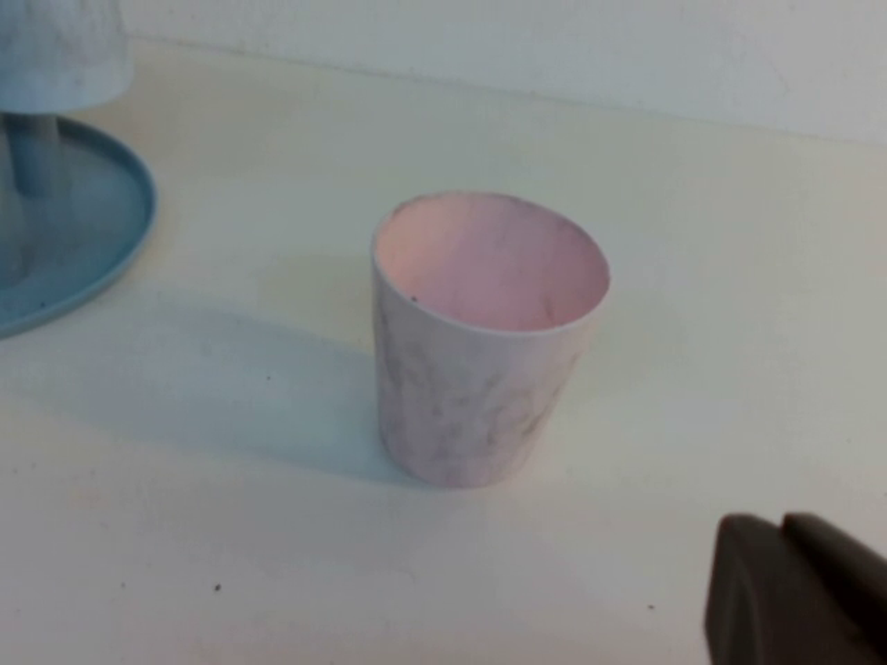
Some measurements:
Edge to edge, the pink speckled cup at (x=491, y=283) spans 7 cm.
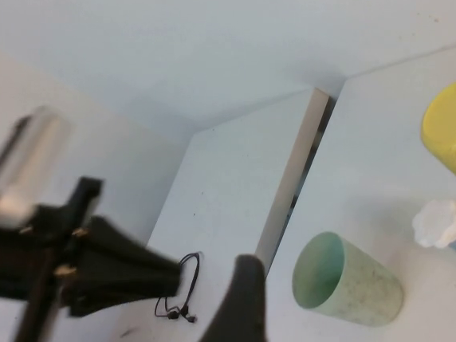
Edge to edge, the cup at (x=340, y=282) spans 7 cm.
